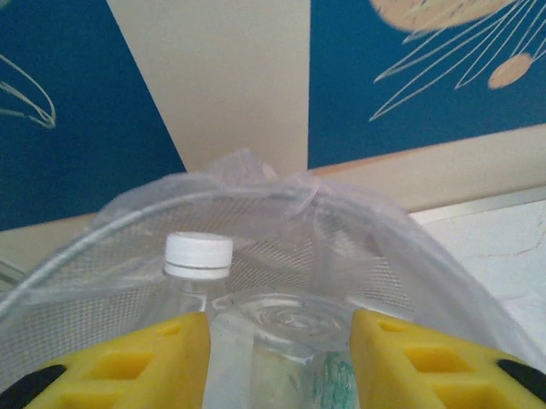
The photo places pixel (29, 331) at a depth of 17 centimeters.
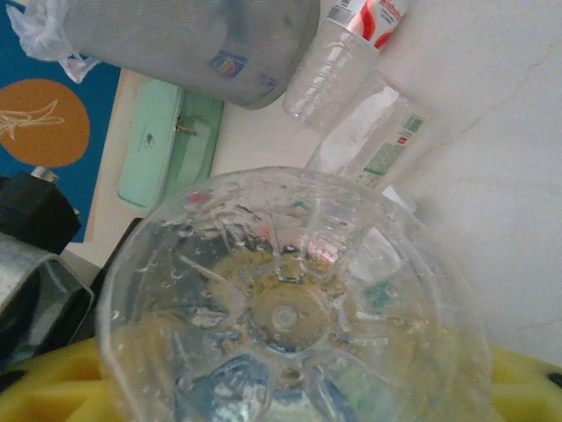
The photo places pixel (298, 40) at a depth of 45 centimeters.
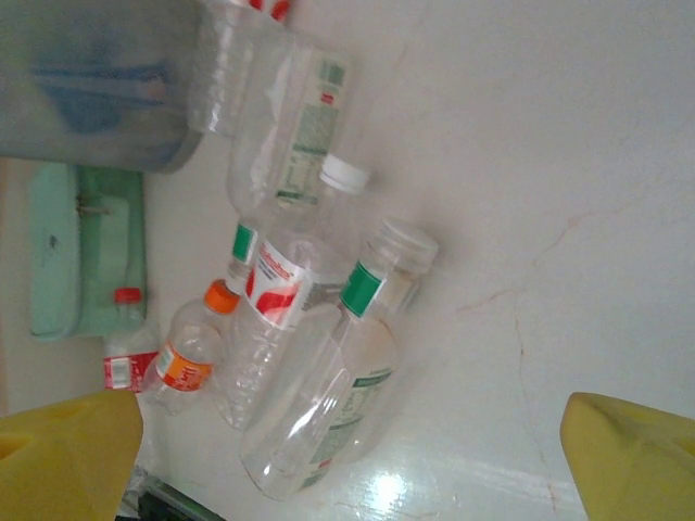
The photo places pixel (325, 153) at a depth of 32 centimeters.
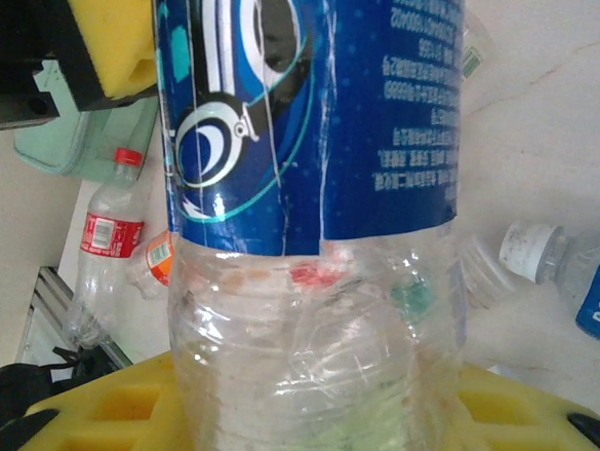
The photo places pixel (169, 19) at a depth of 6 centimeters.
